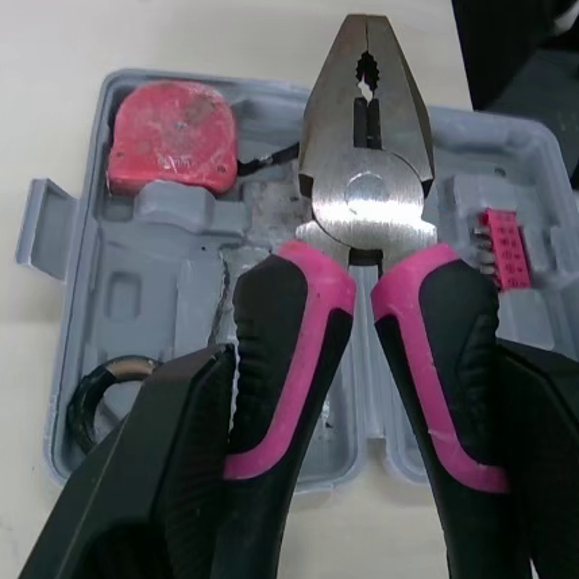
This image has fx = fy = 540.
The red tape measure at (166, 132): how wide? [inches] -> Roughly 2.3 in.
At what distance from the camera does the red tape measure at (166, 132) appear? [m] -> Roughly 0.255 m from the viewpoint.
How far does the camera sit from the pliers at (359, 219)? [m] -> Roughly 0.105 m from the viewpoint.
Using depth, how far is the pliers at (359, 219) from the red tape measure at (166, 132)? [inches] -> Roughly 7.2 in in a straight line.
